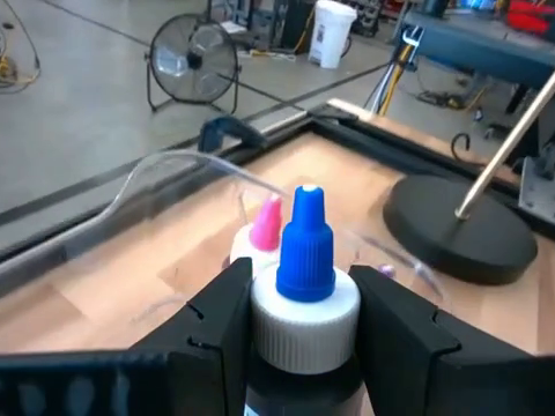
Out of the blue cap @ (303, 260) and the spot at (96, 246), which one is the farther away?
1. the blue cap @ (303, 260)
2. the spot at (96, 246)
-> 2. the spot at (96, 246)
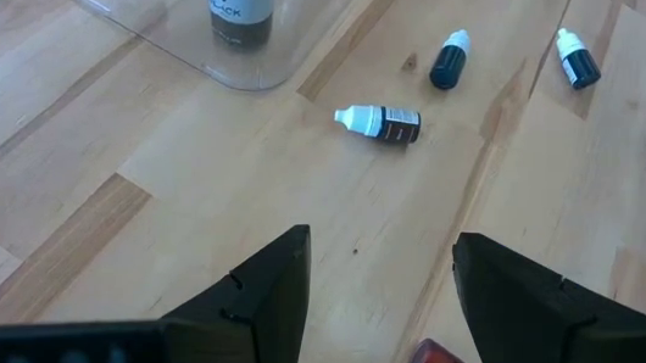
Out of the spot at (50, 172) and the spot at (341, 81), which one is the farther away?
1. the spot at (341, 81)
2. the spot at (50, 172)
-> 1. the spot at (341, 81)
